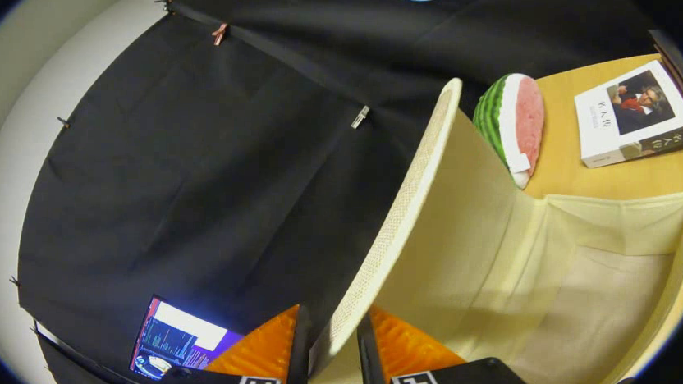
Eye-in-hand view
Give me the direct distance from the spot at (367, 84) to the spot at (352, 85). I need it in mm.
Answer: 71 millimeters
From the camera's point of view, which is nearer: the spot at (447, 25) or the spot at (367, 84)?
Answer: The spot at (447, 25)
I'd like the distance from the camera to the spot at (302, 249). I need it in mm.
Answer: 963 millimeters
